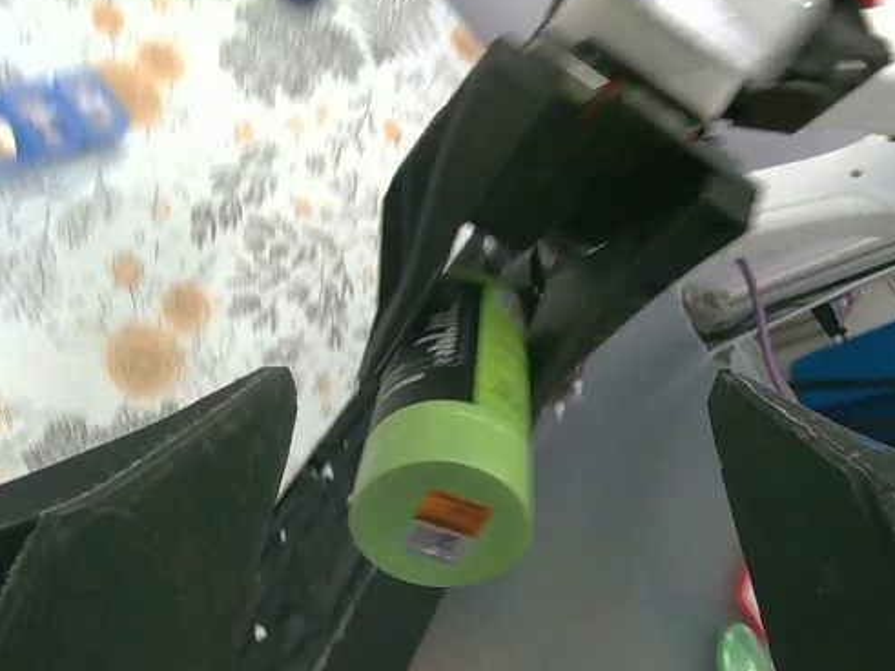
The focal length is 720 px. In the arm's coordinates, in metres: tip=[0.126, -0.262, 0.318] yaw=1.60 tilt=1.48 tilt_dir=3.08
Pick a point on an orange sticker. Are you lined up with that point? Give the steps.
Orange sticker: at (443, 511)
Where the gripper would land if lowered straight down: (54, 584)
Error right in the picture ≈ 0.026 m
Error up in the picture ≈ -0.011 m, ignoring height (the point only appears above the landing spot because of the viewpoint)
Picture right, in the arm's axes = (cos(yaw), sin(yaw)) = (cos(1.60), sin(1.60)) = (-0.029, 1.000)
Picture up, in the arm's axes = (-sin(yaw), cos(yaw)) = (-1.000, -0.029)
Move = error right × picture right + error up × picture up = 0.026 × (-0.029, 1.000) + (-0.011) × (-1.000, -0.029) = (0.010, 0.026) m
New position = tip + move = (0.126, -0.262) + (0.010, 0.026) = (0.136, -0.236) m
Distance to move = √(0.010² + 0.026²) = 0.028 m
Lined up (within 0.02 m)? 0.028 ≥ 0.02, so no
